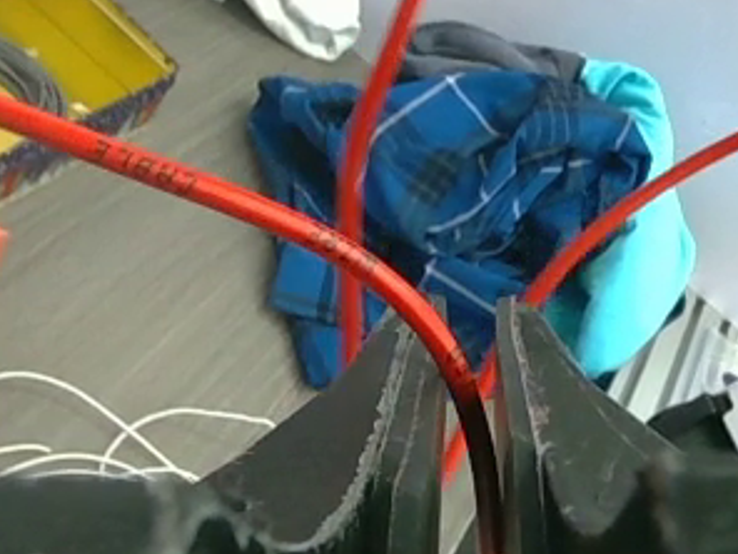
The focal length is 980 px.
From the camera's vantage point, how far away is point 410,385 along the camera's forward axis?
0.10 m

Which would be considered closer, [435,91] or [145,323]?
[145,323]

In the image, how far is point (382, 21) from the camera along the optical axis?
82.0cm

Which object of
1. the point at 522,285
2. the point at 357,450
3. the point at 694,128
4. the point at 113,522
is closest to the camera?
the point at 113,522

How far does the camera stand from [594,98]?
2.017 ft

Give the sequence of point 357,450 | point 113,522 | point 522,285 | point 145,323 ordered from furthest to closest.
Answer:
point 522,285
point 145,323
point 357,450
point 113,522

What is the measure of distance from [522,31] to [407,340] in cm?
71.6

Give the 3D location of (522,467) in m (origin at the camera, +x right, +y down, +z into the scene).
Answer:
(0.013, 0.016, 0.084)

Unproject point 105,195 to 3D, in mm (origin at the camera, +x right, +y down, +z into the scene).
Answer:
(-154, -49, 601)

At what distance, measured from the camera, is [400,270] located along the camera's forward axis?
2.048 feet

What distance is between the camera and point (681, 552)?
0.108ft

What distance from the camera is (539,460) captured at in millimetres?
83

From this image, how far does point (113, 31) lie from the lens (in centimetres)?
63.1

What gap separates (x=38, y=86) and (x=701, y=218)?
1.713ft

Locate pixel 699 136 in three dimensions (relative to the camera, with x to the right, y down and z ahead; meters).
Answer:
(0.268, -0.114, 0.765)

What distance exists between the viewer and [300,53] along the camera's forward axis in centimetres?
77.1

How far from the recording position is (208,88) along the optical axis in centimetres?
69.7

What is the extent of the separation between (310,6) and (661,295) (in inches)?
13.52

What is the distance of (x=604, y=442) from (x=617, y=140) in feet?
1.82

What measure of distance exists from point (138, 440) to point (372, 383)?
43.2 cm

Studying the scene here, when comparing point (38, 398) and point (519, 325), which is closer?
point (519, 325)

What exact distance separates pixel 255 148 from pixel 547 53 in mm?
213

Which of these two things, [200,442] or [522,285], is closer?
[200,442]
